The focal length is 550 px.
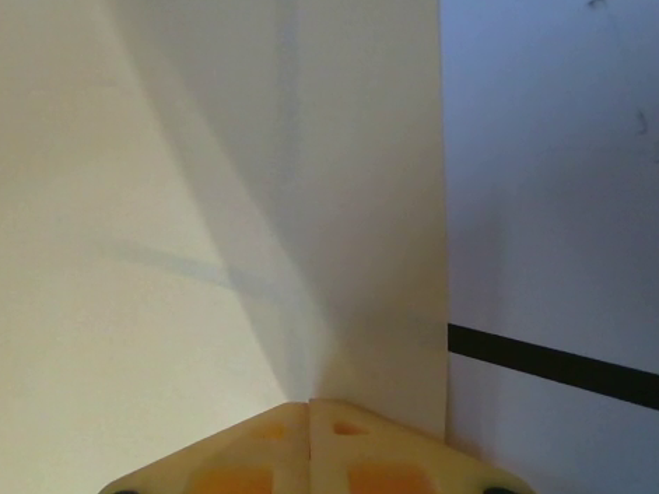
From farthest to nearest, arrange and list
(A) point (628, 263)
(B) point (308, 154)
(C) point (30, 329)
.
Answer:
1. (C) point (30, 329)
2. (B) point (308, 154)
3. (A) point (628, 263)

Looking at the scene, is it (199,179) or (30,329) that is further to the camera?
(30,329)

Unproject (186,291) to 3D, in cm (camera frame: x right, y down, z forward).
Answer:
(-3.0, 0.9, 11.5)

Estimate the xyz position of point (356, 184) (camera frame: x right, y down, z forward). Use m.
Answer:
(0.004, -0.009, 0.082)

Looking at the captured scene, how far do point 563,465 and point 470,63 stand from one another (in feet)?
0.164

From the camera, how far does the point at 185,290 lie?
11.5 cm

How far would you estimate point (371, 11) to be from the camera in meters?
0.074

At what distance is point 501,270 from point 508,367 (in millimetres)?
13

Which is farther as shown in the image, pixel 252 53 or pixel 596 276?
pixel 252 53

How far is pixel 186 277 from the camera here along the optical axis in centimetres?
11.4

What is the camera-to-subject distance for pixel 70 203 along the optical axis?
5.41 inches

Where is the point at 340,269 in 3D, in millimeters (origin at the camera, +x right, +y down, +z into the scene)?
(2, 3, 86)

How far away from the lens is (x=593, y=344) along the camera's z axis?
64 mm

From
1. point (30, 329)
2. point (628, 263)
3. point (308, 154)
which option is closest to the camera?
point (628, 263)

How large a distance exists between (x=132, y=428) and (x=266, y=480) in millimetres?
82

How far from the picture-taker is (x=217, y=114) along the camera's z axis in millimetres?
98

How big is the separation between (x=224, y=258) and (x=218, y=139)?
0.074ft

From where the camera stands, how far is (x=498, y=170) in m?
0.067

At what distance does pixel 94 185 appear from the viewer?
13.0cm

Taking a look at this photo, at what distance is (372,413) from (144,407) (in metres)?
0.070

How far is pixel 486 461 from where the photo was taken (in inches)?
3.00

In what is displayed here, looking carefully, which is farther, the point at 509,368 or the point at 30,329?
the point at 30,329
